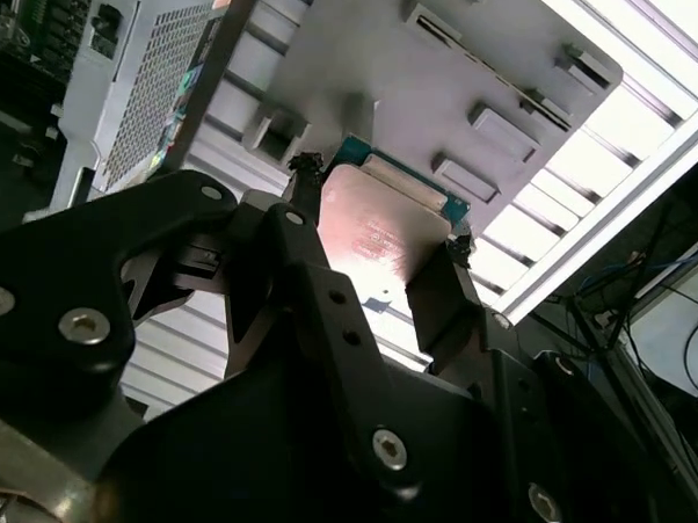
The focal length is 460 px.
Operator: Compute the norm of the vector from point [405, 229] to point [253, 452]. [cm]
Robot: My estimate is 9.5 cm.
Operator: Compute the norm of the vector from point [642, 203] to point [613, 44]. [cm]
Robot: My estimate is 13.9 cm.
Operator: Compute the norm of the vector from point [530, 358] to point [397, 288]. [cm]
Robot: My estimate is 6.0 cm.
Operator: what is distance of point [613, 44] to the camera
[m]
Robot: Point [613, 44] sits about 0.327 m away.
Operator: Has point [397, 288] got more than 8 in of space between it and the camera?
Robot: No
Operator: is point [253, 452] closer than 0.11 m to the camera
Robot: Yes
